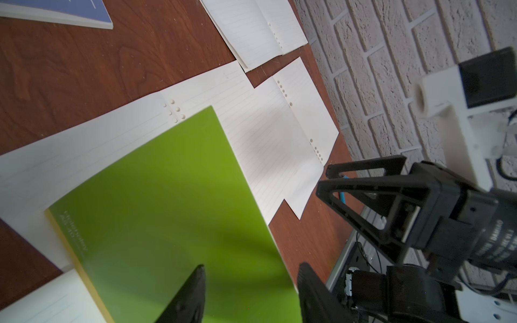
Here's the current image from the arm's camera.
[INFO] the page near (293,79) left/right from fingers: right 0.083 m
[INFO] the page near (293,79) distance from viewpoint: 0.390 m
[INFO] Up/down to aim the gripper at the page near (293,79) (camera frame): up
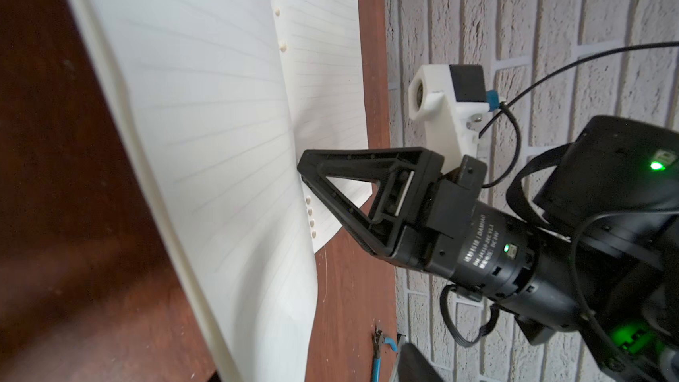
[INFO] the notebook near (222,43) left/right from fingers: left 0.037 m
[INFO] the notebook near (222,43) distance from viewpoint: 0.094 m
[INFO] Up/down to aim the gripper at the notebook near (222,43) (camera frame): up
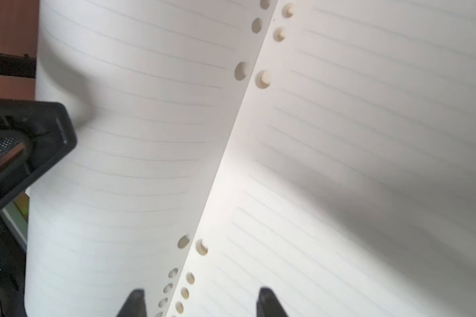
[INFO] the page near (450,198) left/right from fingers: right 0.080 m
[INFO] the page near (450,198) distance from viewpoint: 0.111 m
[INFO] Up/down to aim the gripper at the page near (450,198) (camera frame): up
